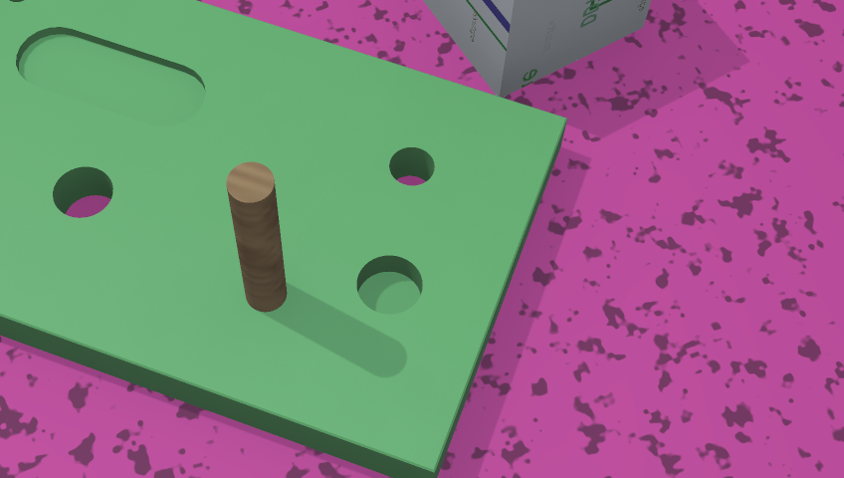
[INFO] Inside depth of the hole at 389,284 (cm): 1.0 centimetres
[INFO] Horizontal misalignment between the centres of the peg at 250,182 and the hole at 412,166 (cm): 5.8 centimetres
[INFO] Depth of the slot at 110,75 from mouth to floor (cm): 0.4 centimetres
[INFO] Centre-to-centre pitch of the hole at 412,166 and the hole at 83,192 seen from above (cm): 9.5 centimetres
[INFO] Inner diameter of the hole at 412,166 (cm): 1.3 centimetres
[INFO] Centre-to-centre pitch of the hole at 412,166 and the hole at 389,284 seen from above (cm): 3.9 centimetres
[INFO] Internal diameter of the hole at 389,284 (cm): 1.8 centimetres
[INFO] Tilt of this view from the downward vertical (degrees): 29°
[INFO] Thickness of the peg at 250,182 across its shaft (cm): 1.1 centimetres
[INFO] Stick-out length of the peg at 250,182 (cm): 5.9 centimetres
